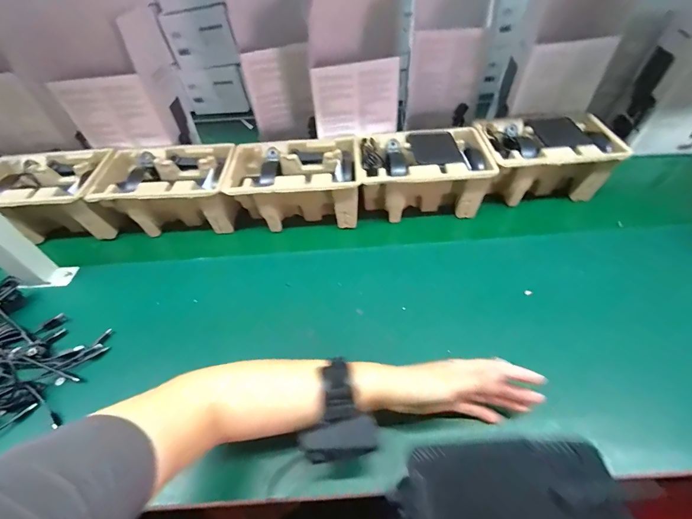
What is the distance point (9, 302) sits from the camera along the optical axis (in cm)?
51.2

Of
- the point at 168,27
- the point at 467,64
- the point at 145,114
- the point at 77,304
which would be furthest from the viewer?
the point at 168,27

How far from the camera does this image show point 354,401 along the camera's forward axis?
331 millimetres

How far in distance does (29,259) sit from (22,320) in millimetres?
95

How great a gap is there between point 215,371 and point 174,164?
440 millimetres

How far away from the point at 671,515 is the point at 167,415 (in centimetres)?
94.1

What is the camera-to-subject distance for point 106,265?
0.585 m

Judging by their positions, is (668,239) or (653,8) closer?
(668,239)

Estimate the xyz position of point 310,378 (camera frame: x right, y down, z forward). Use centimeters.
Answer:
(-3.6, 12.1, 33.8)

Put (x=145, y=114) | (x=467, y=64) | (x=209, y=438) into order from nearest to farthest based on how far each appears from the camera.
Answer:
(x=209, y=438) < (x=145, y=114) < (x=467, y=64)

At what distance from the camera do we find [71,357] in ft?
1.470

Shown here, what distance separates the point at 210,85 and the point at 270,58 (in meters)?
0.323

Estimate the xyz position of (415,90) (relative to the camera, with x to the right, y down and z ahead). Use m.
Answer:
(0.150, -0.365, 0.713)

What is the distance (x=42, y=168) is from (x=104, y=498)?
0.638m

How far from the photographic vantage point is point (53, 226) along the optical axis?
0.622 m

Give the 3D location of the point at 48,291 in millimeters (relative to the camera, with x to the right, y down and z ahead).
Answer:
(-480, 52, 534)

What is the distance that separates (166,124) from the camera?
610 mm

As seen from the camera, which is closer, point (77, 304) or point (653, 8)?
point (77, 304)

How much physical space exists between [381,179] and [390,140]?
111 millimetres

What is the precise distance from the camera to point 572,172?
0.614m

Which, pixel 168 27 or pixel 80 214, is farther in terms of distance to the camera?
pixel 168 27

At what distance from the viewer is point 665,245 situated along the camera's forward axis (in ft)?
1.801

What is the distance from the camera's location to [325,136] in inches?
24.30
